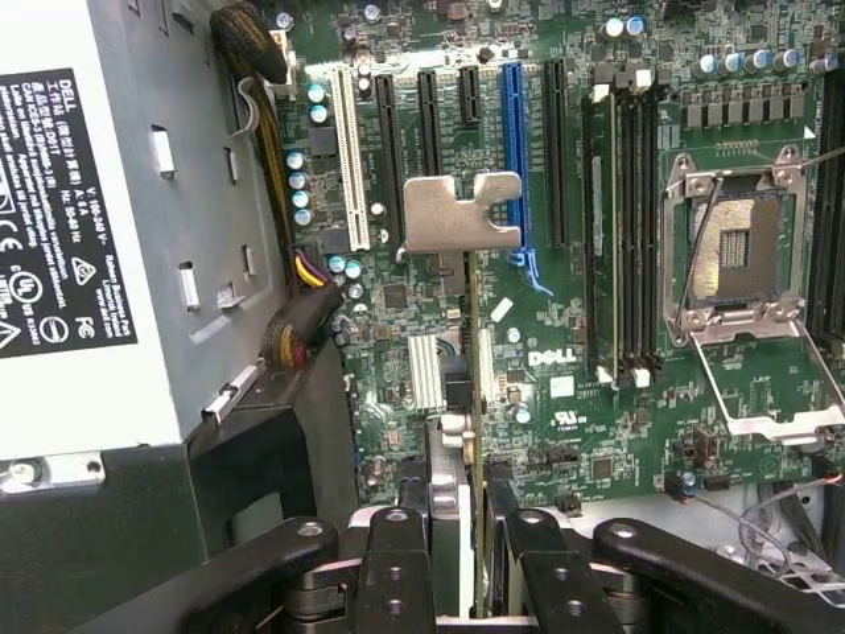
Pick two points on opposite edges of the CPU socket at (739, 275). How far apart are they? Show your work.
Actual span ≈ 13.5 cm
Edges: (721, 169), (767, 437)
Span in pixels = sqrt((767 - 721)^2 + (437 - 169)^2) = 272 px
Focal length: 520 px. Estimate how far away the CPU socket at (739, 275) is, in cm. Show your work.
Distance from the camera = focal length * actual span / span in pixels = 520 * 13.5 / 272 = 25.8 cm
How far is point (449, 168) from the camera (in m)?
0.263
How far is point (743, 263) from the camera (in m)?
0.279
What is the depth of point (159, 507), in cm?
13.7
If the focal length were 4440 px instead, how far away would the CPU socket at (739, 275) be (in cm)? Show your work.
Distance from the camera = focal length * actual span / span in pixels = 4440 * 13.5 / 272 = 220.4 cm
